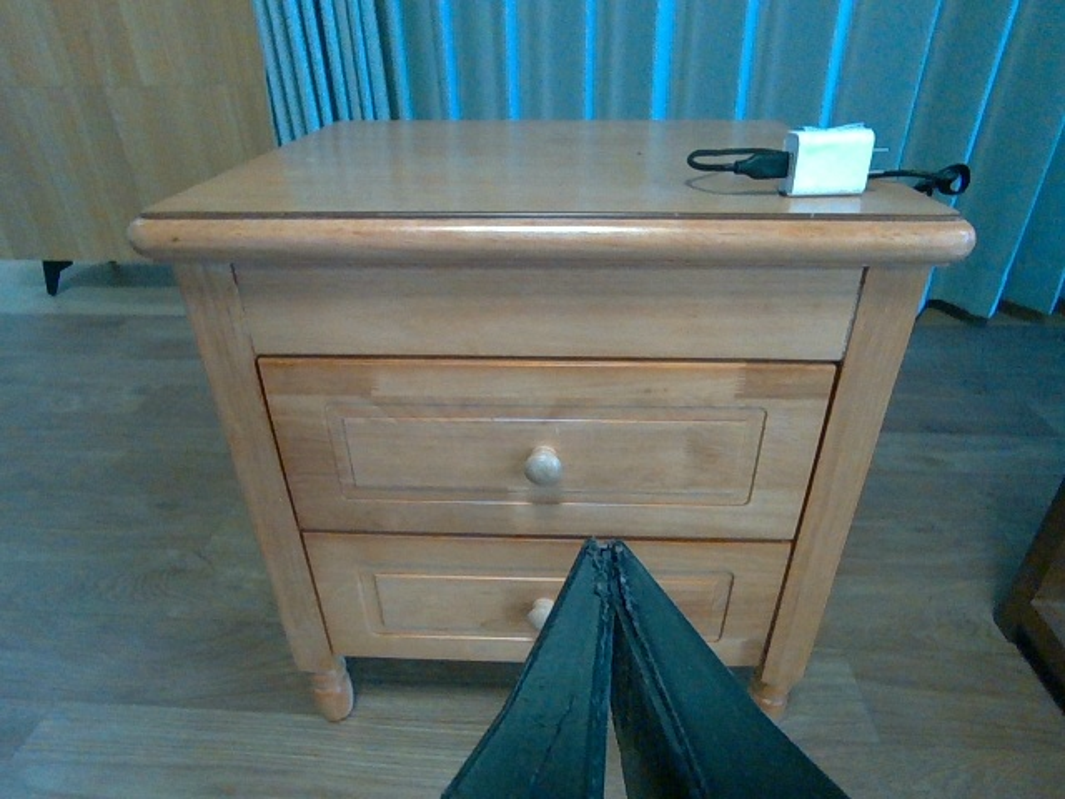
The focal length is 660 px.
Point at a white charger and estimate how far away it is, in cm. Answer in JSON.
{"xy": [829, 157], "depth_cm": 39.6}
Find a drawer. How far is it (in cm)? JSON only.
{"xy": [490, 448], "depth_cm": 46.1}
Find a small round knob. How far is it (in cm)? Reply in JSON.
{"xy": [541, 465], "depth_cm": 44.5}
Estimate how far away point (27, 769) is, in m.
0.620
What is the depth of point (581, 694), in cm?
6.9
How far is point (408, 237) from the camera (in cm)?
37.2
